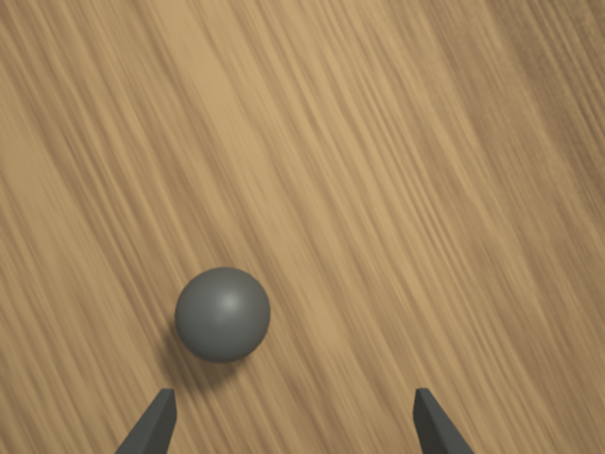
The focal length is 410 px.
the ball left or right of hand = Left.
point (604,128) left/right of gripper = Right.
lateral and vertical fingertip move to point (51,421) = Left: 162 mm, down: 124 mm.
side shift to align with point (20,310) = Left: 182 mm.
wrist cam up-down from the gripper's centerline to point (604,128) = Up: 54 mm.
